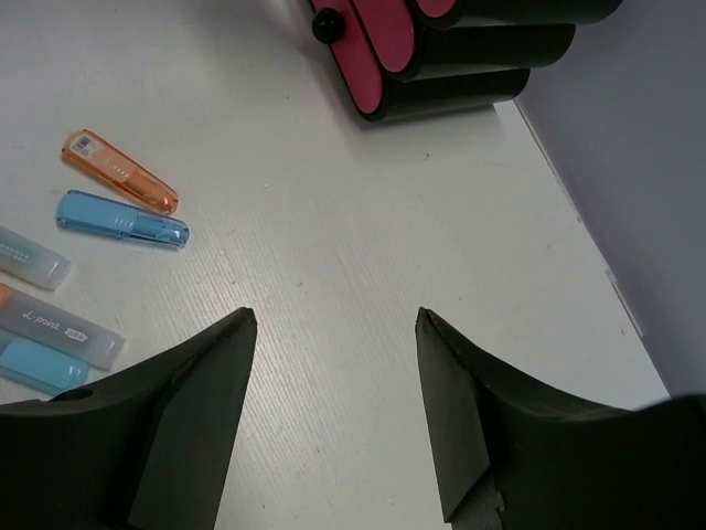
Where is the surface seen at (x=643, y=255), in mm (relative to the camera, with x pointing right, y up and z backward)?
(336, 18, -495)

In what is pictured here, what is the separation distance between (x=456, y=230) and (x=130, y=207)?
0.29 meters

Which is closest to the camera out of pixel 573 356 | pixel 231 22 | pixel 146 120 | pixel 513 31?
pixel 146 120

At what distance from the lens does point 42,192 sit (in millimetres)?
300

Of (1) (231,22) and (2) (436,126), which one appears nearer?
(1) (231,22)

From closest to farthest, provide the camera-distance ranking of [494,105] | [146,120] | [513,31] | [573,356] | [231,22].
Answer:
[146,120] < [513,31] < [231,22] < [573,356] < [494,105]

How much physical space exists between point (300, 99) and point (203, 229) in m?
0.16

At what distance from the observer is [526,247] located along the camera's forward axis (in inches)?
18.63

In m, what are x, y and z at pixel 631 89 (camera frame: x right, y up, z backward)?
(0.291, 0.190, -0.447)

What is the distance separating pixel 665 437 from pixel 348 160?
393mm

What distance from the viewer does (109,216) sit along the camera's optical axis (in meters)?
0.30

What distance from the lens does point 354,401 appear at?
1.140ft

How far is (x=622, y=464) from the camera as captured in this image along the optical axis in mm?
43

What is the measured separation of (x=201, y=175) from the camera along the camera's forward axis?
13.76 inches

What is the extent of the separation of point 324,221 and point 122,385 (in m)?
0.31

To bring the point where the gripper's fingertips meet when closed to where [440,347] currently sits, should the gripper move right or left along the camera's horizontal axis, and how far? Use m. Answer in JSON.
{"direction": "right", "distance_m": 0.029}

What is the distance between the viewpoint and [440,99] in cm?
42.1

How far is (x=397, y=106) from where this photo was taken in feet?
1.30

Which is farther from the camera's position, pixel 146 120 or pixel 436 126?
pixel 436 126

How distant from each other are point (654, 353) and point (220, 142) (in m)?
0.54

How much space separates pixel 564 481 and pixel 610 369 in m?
0.50

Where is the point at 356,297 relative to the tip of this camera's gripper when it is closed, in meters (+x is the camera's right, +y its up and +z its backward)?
(0.009, -0.006, -0.224)

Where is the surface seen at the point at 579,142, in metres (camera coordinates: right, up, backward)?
(0.270, 0.153, -0.512)

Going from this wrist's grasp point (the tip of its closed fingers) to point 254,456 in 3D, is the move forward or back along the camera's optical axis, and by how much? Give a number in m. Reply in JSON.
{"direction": "forward", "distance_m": 0.157}

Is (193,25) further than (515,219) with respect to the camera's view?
No

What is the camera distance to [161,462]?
7.9 cm

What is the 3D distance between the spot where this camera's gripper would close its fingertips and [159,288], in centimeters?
21.2
